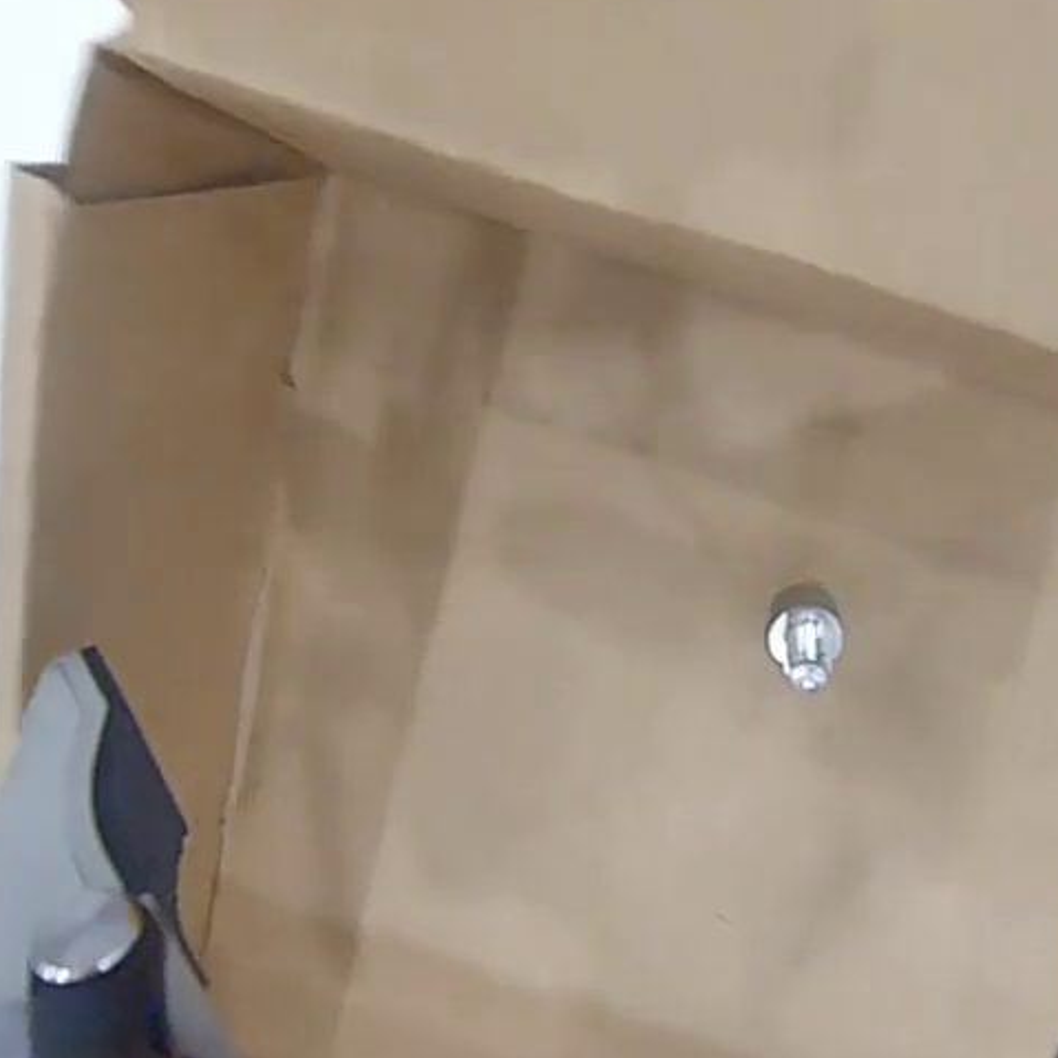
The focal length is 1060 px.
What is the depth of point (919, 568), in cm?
17.8
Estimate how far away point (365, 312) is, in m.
0.166
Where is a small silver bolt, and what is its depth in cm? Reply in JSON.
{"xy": [798, 626], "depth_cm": 18.1}
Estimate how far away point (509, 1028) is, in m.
0.223
